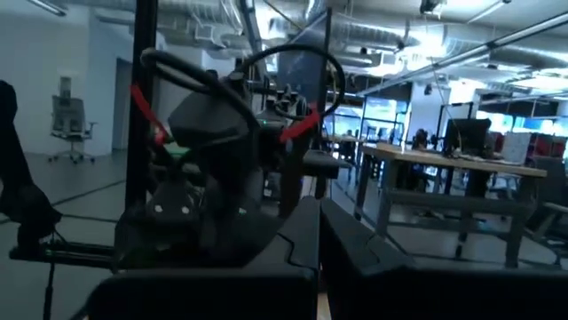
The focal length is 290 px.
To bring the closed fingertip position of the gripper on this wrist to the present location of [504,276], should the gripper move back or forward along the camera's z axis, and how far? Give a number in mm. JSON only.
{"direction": "back", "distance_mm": 75}

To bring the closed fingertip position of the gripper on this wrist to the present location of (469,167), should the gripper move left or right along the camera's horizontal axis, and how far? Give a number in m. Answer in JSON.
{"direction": "right", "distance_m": 1.368}

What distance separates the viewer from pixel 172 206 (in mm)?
207

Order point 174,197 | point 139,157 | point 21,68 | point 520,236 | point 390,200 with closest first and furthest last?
point 174,197, point 139,157, point 390,200, point 520,236, point 21,68

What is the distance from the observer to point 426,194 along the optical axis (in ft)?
7.205

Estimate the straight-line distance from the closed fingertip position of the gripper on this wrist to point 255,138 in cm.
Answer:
14.1

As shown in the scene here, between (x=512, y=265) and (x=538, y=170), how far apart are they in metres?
0.855

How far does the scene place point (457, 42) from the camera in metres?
4.787

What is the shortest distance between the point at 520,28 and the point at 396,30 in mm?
1934

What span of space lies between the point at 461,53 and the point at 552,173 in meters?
3.548

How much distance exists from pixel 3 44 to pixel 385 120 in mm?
6166

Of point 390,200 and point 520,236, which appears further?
point 520,236

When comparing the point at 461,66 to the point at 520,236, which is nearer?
the point at 520,236

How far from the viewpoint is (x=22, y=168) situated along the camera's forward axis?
666mm

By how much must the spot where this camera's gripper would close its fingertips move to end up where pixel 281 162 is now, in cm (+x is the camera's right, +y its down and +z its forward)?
(-1.5, -1.7, 20.9)

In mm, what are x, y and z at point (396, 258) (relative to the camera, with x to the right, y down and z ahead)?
(23, 21, 61)

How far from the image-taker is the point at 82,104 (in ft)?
14.587

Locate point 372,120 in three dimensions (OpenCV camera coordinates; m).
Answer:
(1.570, -0.738, 5.251)

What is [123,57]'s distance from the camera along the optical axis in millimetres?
5173

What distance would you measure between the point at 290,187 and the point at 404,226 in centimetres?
204.7

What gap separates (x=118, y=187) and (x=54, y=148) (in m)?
1.819

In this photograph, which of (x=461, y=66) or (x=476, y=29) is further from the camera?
(x=461, y=66)

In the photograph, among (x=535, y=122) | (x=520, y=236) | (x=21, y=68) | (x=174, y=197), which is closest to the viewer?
(x=174, y=197)

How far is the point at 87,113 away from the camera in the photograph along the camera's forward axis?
4703mm

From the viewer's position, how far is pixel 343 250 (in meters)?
0.066

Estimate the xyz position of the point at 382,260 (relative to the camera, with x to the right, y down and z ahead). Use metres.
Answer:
(0.020, 0.021, 0.060)

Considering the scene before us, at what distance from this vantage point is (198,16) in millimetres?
5021
